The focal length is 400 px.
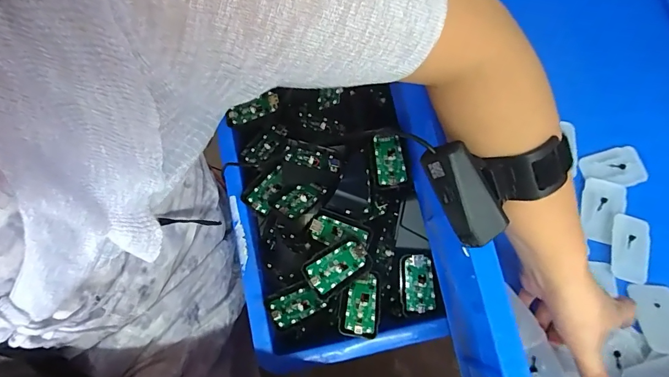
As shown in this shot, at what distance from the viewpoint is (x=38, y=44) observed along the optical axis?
0.14 metres

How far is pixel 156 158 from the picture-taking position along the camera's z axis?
0.663ft

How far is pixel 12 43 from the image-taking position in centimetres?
13.8

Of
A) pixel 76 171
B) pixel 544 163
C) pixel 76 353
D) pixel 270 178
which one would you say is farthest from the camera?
pixel 270 178

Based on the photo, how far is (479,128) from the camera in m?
0.26

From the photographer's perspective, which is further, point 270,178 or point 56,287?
point 270,178

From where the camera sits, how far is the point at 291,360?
414 mm

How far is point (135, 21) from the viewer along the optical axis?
0.481 ft

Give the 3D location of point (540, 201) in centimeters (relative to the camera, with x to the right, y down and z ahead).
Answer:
(14.1, 0.9, 28.1)

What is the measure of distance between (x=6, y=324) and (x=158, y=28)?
0.689 feet

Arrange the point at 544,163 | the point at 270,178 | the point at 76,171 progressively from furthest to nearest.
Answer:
the point at 270,178 → the point at 544,163 → the point at 76,171

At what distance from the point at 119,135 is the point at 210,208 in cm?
27.4

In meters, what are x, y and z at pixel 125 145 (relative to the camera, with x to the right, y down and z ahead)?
(-0.103, -0.021, 0.191)

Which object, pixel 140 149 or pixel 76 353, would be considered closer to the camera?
pixel 140 149

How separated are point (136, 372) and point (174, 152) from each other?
0.28 meters

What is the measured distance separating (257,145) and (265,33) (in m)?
0.31

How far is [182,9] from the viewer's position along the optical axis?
6.05 inches

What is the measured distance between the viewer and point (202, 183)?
0.45 metres

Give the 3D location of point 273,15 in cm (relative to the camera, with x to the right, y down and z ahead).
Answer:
(-2.7, -7.7, 17.5)

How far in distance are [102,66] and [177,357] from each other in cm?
34.4

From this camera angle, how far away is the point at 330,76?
0.22 m

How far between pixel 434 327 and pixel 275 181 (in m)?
0.24

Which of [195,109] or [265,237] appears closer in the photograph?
[195,109]
